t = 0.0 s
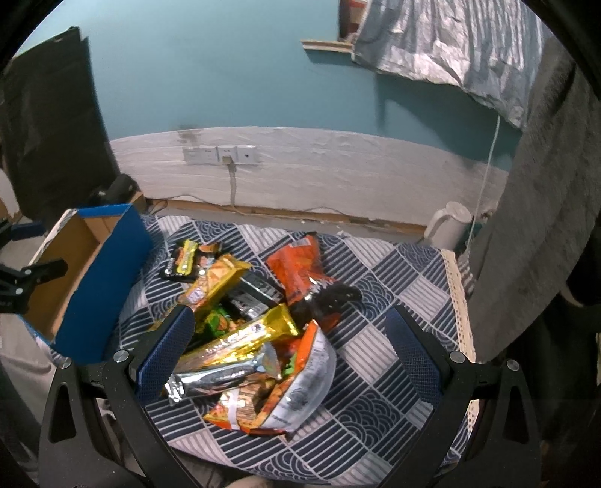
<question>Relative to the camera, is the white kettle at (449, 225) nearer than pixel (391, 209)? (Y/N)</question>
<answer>Y.</answer>
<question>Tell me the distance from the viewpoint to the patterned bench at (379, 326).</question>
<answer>33.7 cm.</answer>
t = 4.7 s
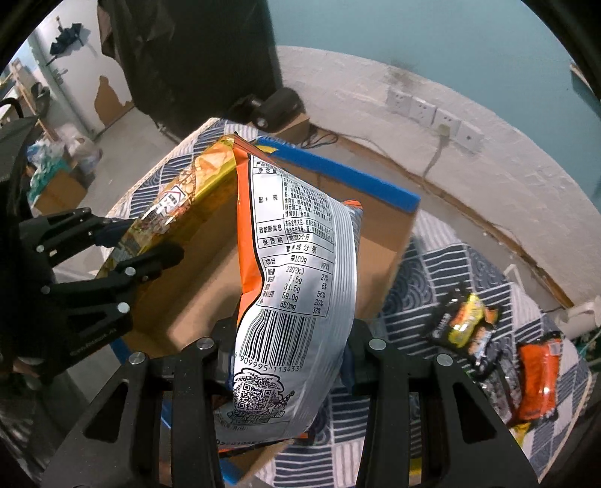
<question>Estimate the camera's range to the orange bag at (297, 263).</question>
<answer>8.1 cm.</answer>
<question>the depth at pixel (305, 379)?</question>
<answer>7.7 cm.</answer>
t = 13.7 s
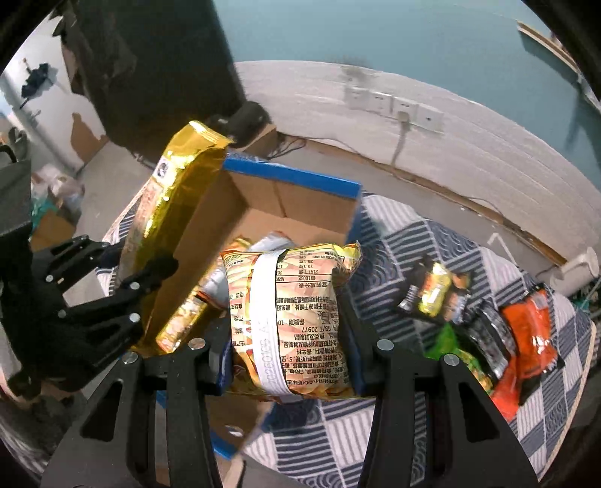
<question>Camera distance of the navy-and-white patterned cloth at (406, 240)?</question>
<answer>30.0 cm.</answer>
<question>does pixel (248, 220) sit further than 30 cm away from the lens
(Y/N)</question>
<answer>Y.</answer>
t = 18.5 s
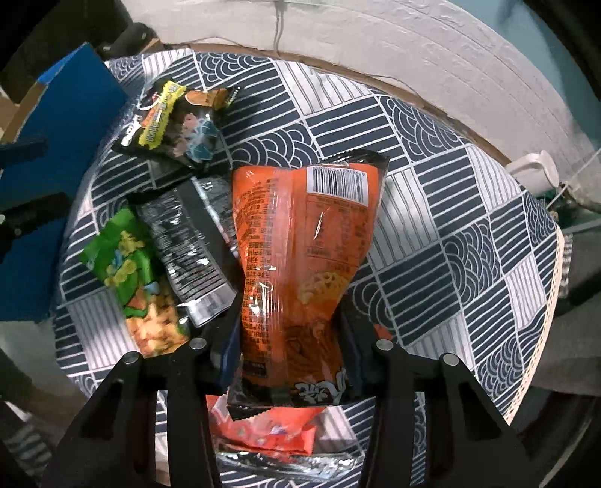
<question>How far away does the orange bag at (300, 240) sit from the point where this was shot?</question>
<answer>9.4 cm.</answer>
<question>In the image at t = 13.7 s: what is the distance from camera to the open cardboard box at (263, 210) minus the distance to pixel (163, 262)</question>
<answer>23.2 cm.</answer>
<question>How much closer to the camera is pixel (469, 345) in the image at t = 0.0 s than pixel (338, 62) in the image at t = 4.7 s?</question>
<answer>34.8 cm.</answer>
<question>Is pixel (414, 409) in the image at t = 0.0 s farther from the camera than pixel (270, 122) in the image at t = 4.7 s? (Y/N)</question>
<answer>N.</answer>
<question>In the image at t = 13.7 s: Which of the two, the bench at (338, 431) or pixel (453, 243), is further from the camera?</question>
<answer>Pixel (453, 243).</answer>
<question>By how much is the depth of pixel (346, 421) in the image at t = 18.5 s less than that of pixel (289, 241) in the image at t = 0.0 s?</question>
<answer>27.5 cm.</answer>
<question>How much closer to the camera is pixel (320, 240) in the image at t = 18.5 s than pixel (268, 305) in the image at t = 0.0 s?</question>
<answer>22.6 cm.</answer>
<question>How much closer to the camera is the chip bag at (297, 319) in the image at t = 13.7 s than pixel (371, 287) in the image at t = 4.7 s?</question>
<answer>19.3 cm.</answer>
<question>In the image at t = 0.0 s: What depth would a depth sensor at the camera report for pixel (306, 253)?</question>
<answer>34.5 cm.</answer>
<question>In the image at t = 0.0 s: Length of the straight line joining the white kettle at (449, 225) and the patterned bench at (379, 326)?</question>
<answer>61.6 cm.</answer>
